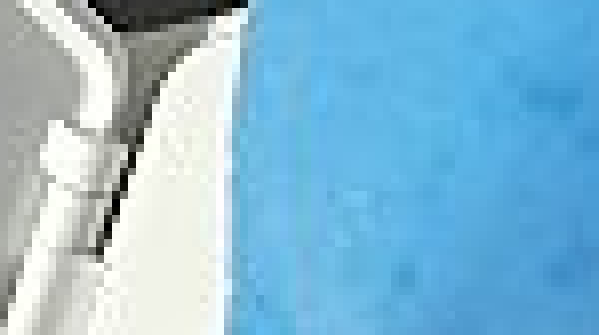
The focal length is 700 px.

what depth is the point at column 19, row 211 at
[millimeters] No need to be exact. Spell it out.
Two hundred sixty-eight millimetres
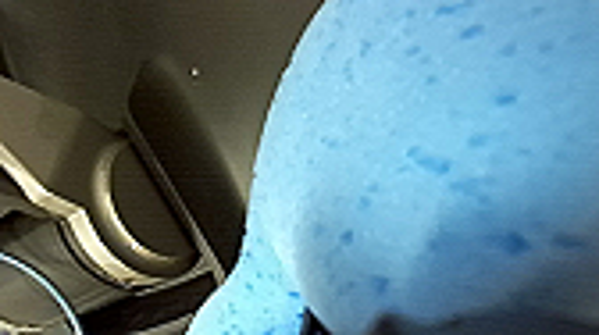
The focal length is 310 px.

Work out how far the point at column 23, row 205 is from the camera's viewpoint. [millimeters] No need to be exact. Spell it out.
One hundred eighty-six millimetres
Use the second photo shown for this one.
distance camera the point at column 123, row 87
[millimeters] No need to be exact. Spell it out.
Three hundred eighteen millimetres
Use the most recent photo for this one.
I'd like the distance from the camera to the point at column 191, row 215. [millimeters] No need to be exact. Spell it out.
Two hundred fifty millimetres
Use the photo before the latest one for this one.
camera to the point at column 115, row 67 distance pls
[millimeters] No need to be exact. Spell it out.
Two hundred fifty-six millimetres
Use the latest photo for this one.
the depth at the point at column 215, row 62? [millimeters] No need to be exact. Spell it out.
Two hundred fifty-five millimetres
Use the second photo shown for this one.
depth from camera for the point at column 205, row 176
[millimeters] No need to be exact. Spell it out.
Two hundred sixty-two millimetres
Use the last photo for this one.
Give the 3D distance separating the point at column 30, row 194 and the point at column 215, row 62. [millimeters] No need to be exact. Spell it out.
One hundred fifty-six millimetres
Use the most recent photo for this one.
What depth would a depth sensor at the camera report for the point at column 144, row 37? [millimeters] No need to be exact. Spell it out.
Two hundred seventy-seven millimetres
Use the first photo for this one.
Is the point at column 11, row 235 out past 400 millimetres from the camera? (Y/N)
N
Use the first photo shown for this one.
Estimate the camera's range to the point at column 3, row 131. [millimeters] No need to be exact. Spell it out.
Two hundred fifty-seven millimetres
